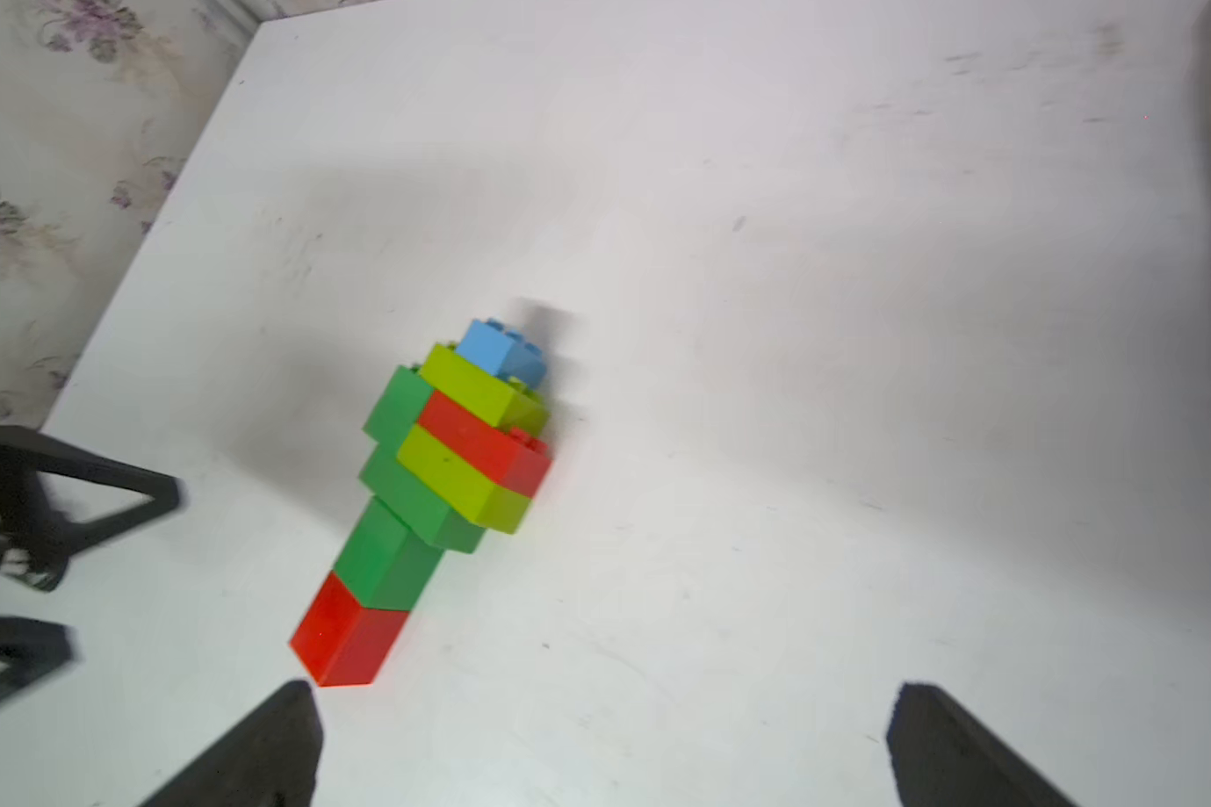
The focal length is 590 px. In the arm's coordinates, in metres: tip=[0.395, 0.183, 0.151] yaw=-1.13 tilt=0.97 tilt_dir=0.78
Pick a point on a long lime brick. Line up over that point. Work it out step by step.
Long lime brick: pixel (482, 501)
Spot straight below the gripper: (779, 696)
Error right in the picture ≈ -0.117 m
Error up in the picture ≈ 0.072 m
Picture right, in the arm's axes = (cos(yaw), sin(yaw)) = (cos(-1.13), sin(-1.13)) = (0.427, -0.904)
Picture up, in the arm's axes = (-sin(yaw), cos(yaw)) = (0.904, 0.427)
Move = error right × picture right + error up × picture up = -0.117 × (0.427, -0.904) + 0.072 × (0.904, 0.427) = (0.015, 0.137) m
Goal = tip + move = (0.395, 0.183) + (0.015, 0.137) = (0.410, 0.320) m
Length of the move = √(0.015² + 0.137²) = 0.138 m
Lined up before moving (within 0.02 m)? 0.138 ≥ 0.02, so no
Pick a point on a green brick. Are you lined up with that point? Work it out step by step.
Green brick: pixel (383, 567)
Spot straight below the gripper: (779, 696)
Error right in the picture ≈ -0.174 m
Error up in the picture ≈ 0.048 m
Picture right, in the arm's axes = (cos(yaw), sin(yaw)) = (cos(-1.13), sin(-1.13)) = (0.427, -0.904)
Picture up, in the arm's axes = (-sin(yaw), cos(yaw)) = (0.904, 0.427)
Move = error right × picture right + error up × picture up = -0.174 × (0.427, -0.904) + 0.048 × (0.904, 0.427) = (-0.031, 0.178) m
Goal = tip + move = (0.395, 0.183) + (-0.031, 0.178) = (0.364, 0.361) m
Length of the move = √((-0.031)² + 0.178²) = 0.181 m
Lined up (within 0.02 m)? 0.181 ≥ 0.02, so no
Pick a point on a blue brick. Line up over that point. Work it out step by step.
Blue brick: pixel (494, 348)
Spot straight below the gripper: (779, 696)
Error right in the picture ≈ -0.114 m
Error up in the picture ≈ 0.142 m
Picture right, in the arm's axes = (cos(yaw), sin(yaw)) = (cos(-1.13), sin(-1.13)) = (0.427, -0.904)
Picture up, in the arm's axes = (-sin(yaw), cos(yaw)) = (0.904, 0.427)
Move = error right × picture right + error up × picture up = -0.114 × (0.427, -0.904) + 0.142 × (0.904, 0.427) = (0.080, 0.164) m
Goal = tip + move = (0.395, 0.183) + (0.080, 0.164) = (0.475, 0.347) m
Length of the move = √(0.080² + 0.164²) = 0.182 m
Lined up before moving (within 0.02 m)? 0.182 ≥ 0.02, so no
